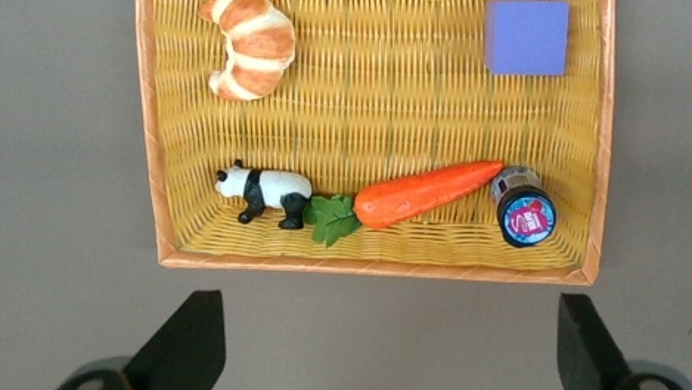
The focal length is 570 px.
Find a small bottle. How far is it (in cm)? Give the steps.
Position in the image: (526, 207)
Edges: (497, 213), (549, 197)
Size in the image = sqrt((549 - 497)^2 + (213 - 197)^2) = 54 px
Real size: about 4.5 cm
Depth = focal length * real size / size in the image = 570 * 4.5 / 54 = 47.5 cm
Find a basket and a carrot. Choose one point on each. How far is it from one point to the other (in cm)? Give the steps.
Basket: pixel (387, 93), depth: about 54.1 cm
Carrot: pixel (384, 204), depth: about 52.4 cm
Gap in the image plane: about 10.2 cm
Depth gap = 54.1 - 52.4 = 1.7 cm
Total distance = sqrt(gap in the image plane^2 + depth gap^2) = sqrt(10.2^2 + 1.7^2) = 10.3 cm
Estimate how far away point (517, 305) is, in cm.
58.6
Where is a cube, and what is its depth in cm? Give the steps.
Position in the image: (526, 31)
Edges: (486, 37), (567, 37)
Size in the image = 567 - 486 = 81 px
Real size: about 6.7 cm
Depth = focal length * real size / size in the image = 570 * 6.7 / 81 = 47.1 cm
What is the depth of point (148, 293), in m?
0.584
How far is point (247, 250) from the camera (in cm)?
51.8
